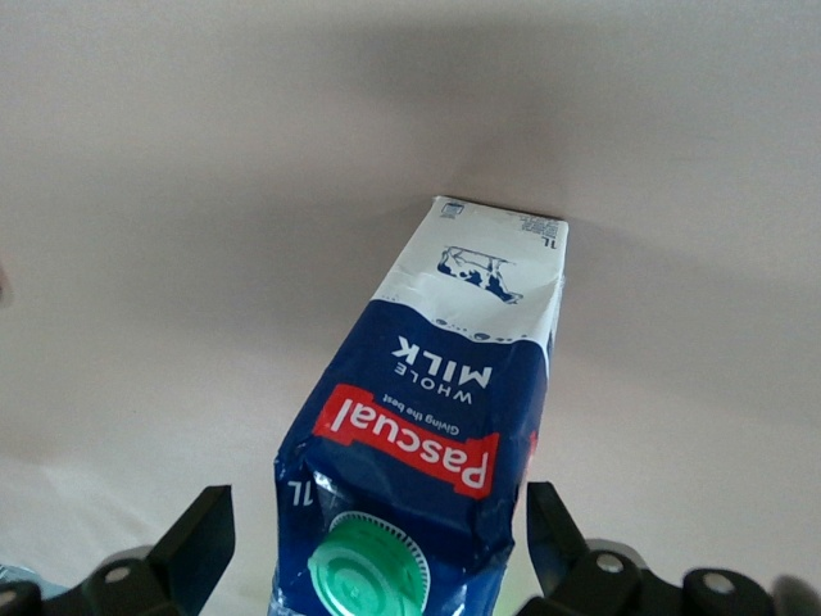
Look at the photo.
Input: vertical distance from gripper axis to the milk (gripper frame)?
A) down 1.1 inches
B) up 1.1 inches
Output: B) up 1.1 inches
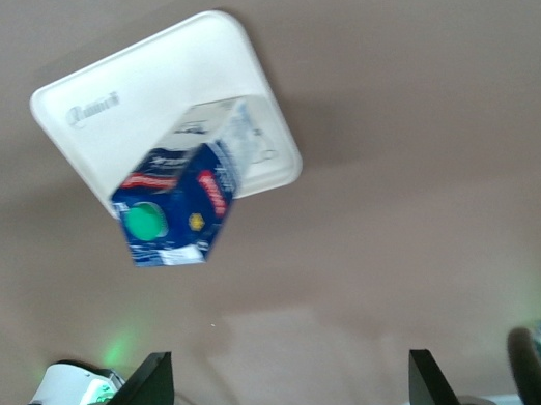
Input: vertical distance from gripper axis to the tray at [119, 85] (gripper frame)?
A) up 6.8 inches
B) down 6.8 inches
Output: A) up 6.8 inches
